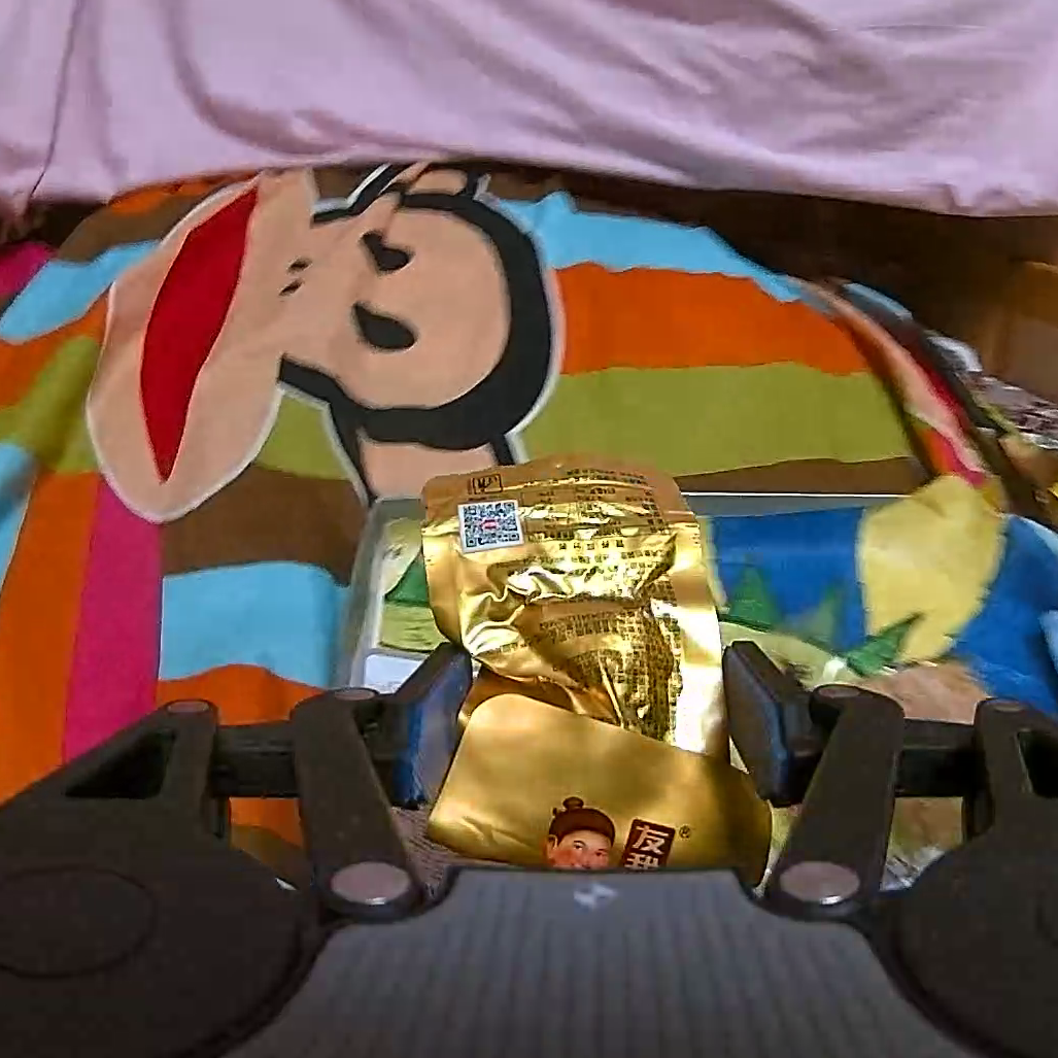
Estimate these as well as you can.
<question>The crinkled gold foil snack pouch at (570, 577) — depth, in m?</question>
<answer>0.15</answer>
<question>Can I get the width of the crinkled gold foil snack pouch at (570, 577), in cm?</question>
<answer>5</answer>
